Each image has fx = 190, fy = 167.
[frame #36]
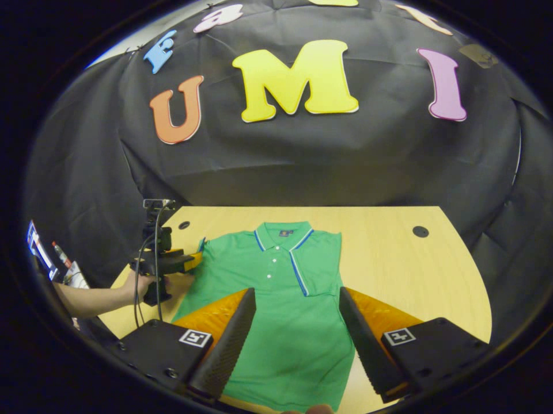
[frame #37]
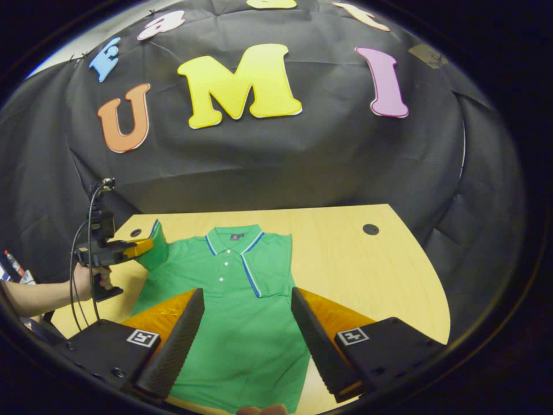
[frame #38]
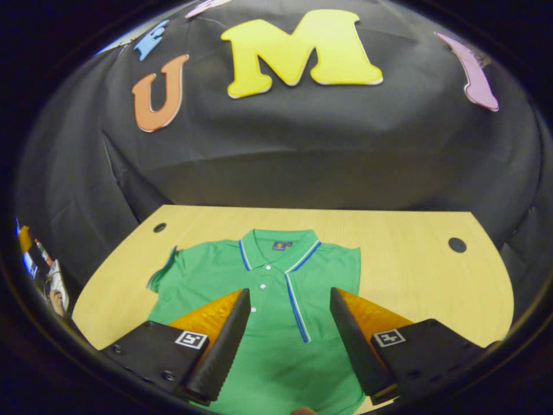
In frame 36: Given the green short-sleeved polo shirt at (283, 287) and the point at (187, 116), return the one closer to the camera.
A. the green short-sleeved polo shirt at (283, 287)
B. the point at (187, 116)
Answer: A.
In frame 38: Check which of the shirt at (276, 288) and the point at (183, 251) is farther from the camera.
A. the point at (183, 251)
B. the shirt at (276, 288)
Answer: A.
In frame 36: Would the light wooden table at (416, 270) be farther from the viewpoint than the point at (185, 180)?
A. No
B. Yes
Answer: A.
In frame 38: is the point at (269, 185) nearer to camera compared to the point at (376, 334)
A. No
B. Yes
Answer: A.
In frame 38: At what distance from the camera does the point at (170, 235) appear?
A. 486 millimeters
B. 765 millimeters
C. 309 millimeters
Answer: A.
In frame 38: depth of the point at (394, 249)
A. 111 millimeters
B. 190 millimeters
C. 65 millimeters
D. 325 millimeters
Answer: D.
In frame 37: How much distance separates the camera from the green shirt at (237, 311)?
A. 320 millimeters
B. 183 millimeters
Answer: A.
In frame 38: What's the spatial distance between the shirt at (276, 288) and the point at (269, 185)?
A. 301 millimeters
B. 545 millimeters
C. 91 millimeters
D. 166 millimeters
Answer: A.
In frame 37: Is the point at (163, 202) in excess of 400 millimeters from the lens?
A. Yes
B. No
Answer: A.
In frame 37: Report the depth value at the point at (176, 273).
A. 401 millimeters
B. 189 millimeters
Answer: A.
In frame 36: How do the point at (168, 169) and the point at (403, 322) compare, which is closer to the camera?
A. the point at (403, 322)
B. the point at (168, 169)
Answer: A.
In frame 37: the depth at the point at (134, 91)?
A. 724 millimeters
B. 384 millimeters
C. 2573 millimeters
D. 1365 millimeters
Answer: B.
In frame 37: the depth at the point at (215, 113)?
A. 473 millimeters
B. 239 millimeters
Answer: A.
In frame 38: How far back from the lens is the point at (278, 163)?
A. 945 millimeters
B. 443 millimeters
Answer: B.
